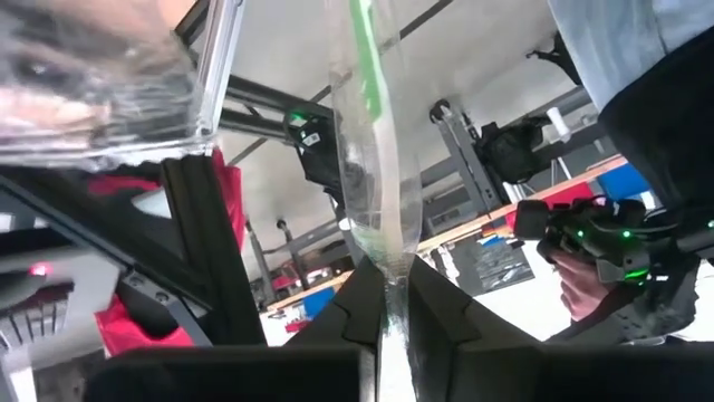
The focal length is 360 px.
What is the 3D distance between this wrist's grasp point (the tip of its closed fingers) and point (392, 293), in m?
0.019

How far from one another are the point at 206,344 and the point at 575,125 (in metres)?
3.171

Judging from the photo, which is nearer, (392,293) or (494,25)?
(392,293)

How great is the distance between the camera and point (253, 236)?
3.932m

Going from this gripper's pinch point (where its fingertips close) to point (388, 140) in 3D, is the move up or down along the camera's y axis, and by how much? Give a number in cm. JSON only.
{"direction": "up", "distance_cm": 3.6}

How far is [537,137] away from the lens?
2.718 metres

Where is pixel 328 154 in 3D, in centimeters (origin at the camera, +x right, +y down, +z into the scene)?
(-4.3, -7.0, 50.8)

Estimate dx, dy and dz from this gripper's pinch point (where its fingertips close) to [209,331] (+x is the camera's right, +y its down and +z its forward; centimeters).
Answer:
(-11.7, 7.1, 14.7)

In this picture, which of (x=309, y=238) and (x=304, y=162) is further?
(x=309, y=238)

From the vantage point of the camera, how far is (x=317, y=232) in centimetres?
372.7

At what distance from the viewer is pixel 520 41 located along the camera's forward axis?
233.1 cm

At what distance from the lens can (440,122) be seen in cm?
285.6

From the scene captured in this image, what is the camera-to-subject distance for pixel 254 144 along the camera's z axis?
2.355 meters

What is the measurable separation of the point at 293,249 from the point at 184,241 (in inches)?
146.23

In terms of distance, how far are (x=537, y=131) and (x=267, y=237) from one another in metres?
3.148

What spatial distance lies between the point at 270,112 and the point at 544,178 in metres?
2.954

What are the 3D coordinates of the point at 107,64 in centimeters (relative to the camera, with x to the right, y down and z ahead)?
(-21.8, -12.2, 31.0)

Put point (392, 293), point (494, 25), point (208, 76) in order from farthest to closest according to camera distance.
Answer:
1. point (494, 25)
2. point (208, 76)
3. point (392, 293)

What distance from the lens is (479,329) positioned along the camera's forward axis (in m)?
0.063

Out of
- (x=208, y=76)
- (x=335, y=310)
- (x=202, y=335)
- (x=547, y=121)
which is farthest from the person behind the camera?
(x=547, y=121)

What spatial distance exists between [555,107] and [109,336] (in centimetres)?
289.9

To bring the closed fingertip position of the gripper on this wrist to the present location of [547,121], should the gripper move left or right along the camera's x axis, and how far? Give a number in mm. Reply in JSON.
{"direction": "right", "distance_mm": 1408}

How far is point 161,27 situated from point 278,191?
3.007m

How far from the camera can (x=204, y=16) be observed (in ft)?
1.009

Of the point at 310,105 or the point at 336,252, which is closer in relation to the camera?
the point at 310,105

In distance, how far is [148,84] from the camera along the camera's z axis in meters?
0.320

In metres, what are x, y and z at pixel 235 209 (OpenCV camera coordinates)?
(-0.357, 0.013, 1.044)
